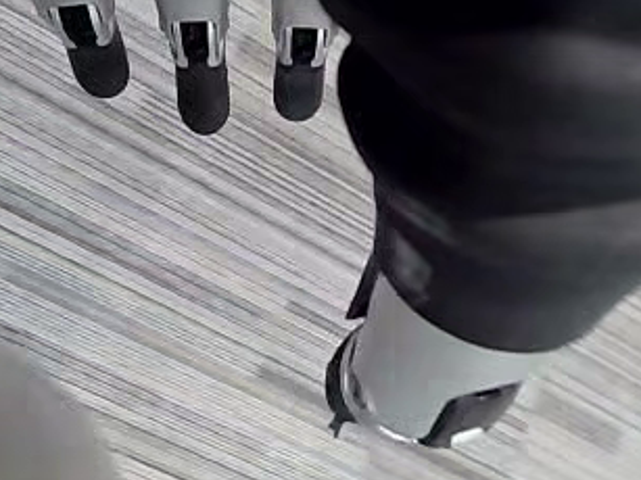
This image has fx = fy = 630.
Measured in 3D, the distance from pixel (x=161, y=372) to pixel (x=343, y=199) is 243 mm.
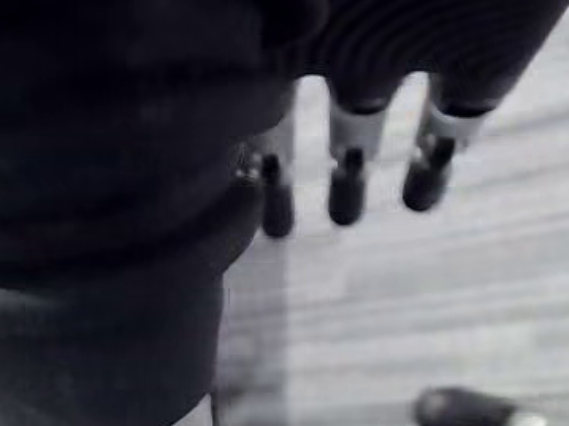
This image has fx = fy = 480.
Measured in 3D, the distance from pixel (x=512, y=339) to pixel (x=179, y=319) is 559 mm.
